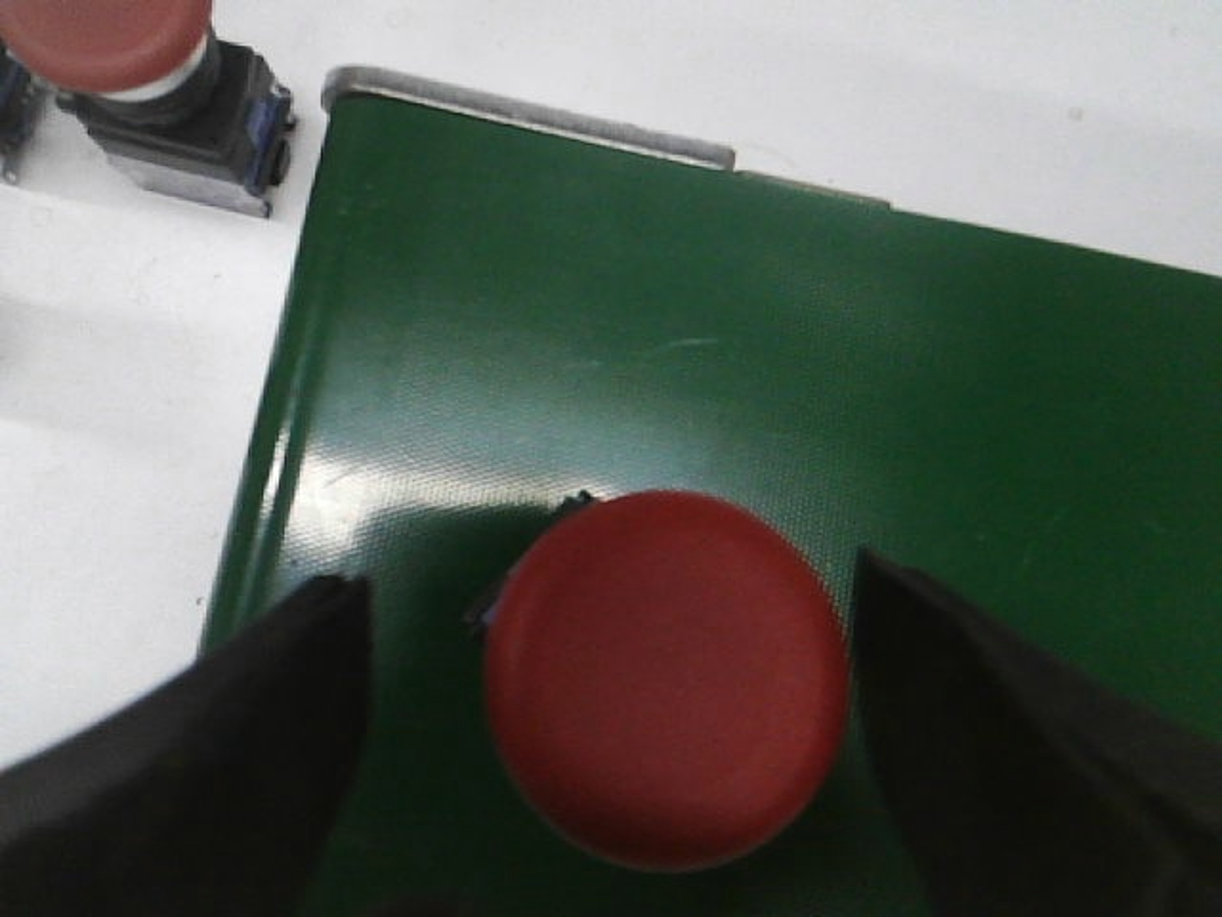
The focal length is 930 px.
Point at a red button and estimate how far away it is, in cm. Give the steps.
Location: (669, 667)
Edge pixels: (666, 491), (666, 870)
Span in pixels = 870 - 491 = 379 px
Physical span ~ 4.3 cm
Depth = focal length * physical span / span in pixels = 930 * 4.3 / 379 = 10.6 cm
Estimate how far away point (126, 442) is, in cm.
23.0
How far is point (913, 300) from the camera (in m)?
0.184
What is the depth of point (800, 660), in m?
0.111
